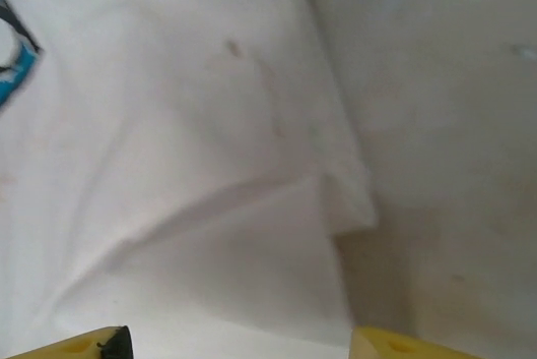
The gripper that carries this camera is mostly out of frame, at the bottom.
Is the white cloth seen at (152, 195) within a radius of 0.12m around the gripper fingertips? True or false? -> true
